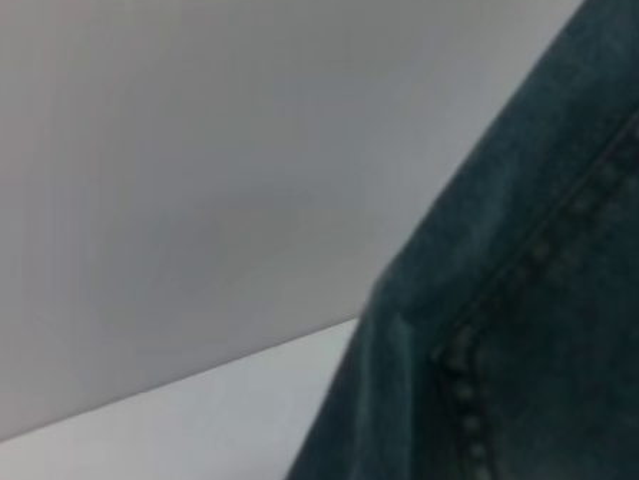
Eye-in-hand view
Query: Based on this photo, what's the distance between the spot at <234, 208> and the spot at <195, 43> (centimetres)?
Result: 6.9 cm
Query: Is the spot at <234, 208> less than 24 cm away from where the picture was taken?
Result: no
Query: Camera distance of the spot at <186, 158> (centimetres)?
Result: 31.9 cm
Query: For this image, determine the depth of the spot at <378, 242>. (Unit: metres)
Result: 0.399 m
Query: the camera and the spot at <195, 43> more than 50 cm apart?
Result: no
